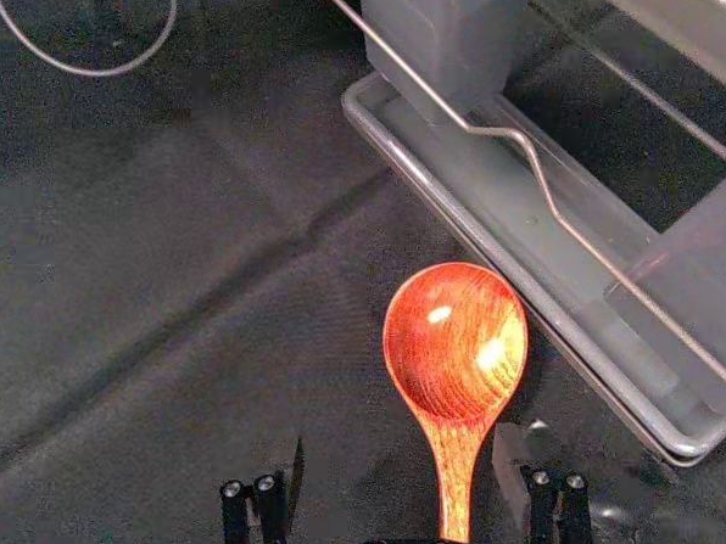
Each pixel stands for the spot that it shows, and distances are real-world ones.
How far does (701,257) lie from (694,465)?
0.381 feet

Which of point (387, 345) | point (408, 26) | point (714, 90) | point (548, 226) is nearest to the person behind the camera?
point (408, 26)

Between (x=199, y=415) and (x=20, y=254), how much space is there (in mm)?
136

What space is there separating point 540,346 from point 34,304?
0.25 meters

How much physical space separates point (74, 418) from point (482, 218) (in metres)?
0.21

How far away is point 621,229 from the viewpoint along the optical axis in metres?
0.23

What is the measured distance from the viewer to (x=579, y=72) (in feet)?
0.90

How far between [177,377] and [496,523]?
0.15 metres

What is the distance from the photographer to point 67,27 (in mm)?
310

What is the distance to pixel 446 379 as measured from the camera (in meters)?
0.20

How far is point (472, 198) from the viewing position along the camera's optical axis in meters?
0.23

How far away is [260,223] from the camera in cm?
25.2

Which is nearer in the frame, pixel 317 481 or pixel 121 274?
pixel 317 481

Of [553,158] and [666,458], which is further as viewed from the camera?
[553,158]

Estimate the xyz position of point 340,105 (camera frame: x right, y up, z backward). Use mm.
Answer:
(-13, 97, -277)

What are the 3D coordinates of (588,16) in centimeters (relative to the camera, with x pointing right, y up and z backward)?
(14.0, 15.9, -29.1)

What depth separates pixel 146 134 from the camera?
277mm

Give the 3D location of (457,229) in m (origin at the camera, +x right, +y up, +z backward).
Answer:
(0.046, 0.021, -0.235)

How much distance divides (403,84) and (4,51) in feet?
0.90

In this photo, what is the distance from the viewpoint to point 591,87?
0.888 feet

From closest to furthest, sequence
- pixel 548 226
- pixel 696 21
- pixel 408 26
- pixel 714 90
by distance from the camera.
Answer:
pixel 696 21 → pixel 408 26 → pixel 548 226 → pixel 714 90

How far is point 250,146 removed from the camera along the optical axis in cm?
27.0

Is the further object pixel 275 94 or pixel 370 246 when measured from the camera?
pixel 275 94
